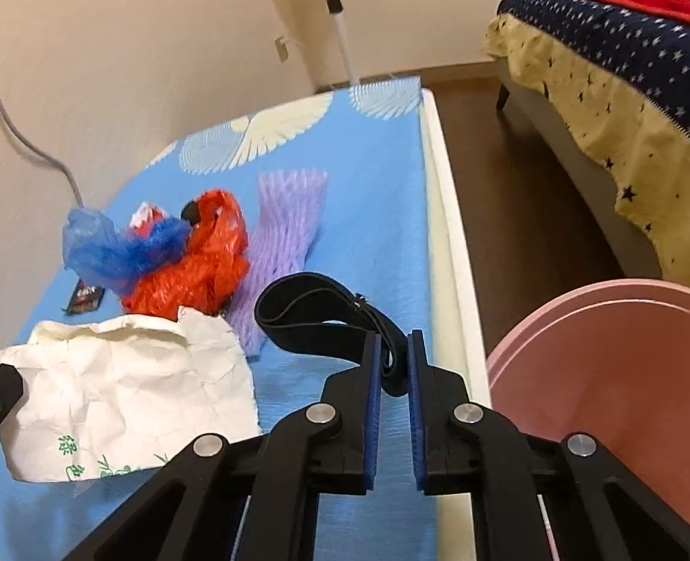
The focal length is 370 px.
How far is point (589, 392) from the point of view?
0.268m

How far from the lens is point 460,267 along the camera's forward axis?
218mm

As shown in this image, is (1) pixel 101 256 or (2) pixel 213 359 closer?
(2) pixel 213 359

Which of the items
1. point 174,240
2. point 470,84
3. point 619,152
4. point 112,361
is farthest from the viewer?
point 470,84

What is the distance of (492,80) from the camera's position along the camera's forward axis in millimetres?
1264

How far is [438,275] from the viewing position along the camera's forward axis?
0.209 metres

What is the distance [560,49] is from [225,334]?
2.038 feet

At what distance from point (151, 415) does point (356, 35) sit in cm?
149.2

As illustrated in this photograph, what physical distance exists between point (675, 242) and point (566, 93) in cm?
35.8

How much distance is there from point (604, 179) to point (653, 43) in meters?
0.223

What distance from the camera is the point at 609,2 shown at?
0.926 ft

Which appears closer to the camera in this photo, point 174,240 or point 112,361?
point 112,361

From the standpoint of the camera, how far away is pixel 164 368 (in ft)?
0.518

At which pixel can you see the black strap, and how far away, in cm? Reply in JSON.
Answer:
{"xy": [310, 317], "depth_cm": 14.2}

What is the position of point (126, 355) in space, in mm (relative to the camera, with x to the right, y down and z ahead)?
(-110, 38, 157)

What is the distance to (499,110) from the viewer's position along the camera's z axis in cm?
106.4

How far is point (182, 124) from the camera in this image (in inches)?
25.07

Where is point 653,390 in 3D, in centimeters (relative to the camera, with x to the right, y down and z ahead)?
(26.4, 10.4, 22.6)
